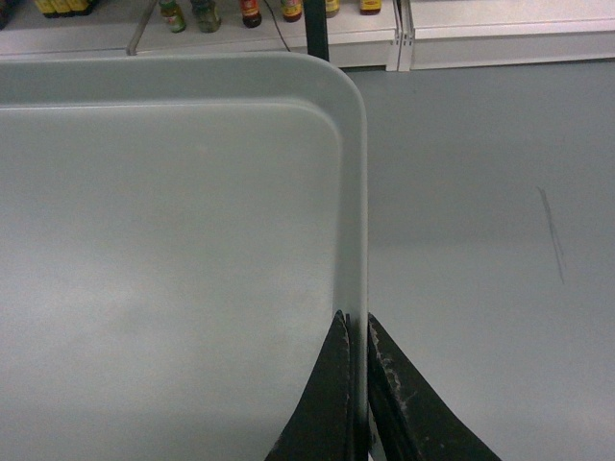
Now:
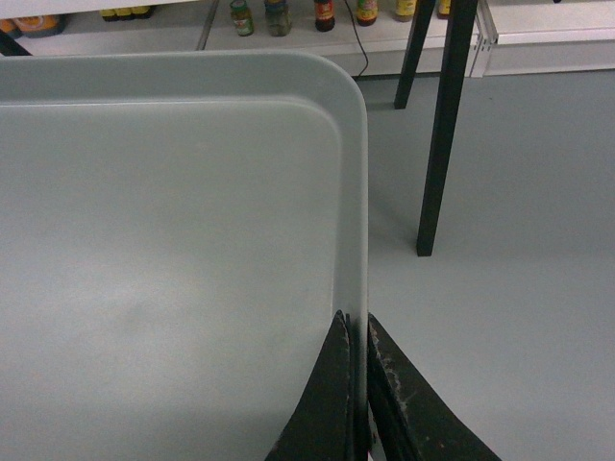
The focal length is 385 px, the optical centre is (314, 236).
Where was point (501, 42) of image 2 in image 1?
[418, 37]
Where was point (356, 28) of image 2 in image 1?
[280, 24]
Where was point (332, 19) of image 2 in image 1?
[257, 16]
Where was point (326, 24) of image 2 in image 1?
[252, 20]
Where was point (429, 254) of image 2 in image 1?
hidden
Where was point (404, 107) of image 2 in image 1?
hidden
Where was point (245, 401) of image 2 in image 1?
moved
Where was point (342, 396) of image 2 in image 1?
on the gripper
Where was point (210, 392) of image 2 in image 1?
moved
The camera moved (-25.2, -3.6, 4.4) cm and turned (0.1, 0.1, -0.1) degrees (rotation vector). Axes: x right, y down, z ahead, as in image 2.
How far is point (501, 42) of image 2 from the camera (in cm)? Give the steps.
In image 1: (418, 37)
Lens distortion: small
Corrected for the turn = (418, 37) rotated by (-0.1, -0.1, 0.1) degrees = (418, 38)
Shift in x = 418 - 501 = -83 px
Pixels from centre = 418 - 314 = 104 px
Depth = (focal length · move right - pixels from centre · move ahead) / shift = (385 · (-25.2) - 104 · 4.4) / (-83) = (-9702 - 457.6) / (-83) = -10159.6 / (-83) = 122.4 cm
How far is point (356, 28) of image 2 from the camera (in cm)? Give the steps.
In image 1: (280, 24)
Lens distortion: small
Corrected for the turn = (280, 24) rotated by (-0.1, -0.1, 0.1) degrees = (280, 25)
Shift in x = 280 - 356 = -76 px
Pixels from centre = 280 - 314 = -34 px
Depth = (focal length · move right - pixels from centre · move ahead) / shift = (385 · (-25.2) - (-34) · 4.4) / (-76) = (-9702 - (-149.6)) / (-76) = -9552.4 / (-76) = 125.7 cm
